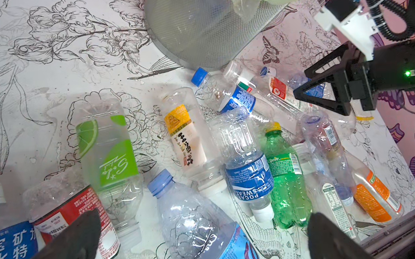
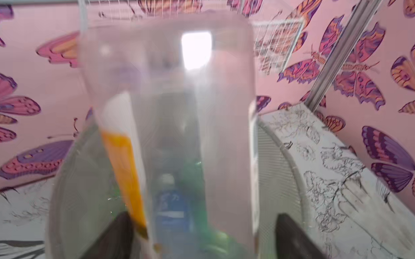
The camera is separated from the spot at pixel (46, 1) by 11 inches.
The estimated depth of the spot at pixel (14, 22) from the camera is 12 inches.
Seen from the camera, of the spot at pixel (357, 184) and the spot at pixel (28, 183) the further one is the spot at pixel (357, 184).
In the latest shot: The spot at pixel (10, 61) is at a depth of 13 inches.
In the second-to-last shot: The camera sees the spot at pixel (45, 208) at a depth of 8 inches.
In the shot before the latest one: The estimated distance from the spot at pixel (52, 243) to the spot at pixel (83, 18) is 15 inches.
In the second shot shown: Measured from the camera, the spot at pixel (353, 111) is 28 inches away.
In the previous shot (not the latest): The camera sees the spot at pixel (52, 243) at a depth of 3 inches.
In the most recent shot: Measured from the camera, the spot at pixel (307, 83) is 29 inches away.
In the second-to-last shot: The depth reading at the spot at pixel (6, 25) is 12 inches.
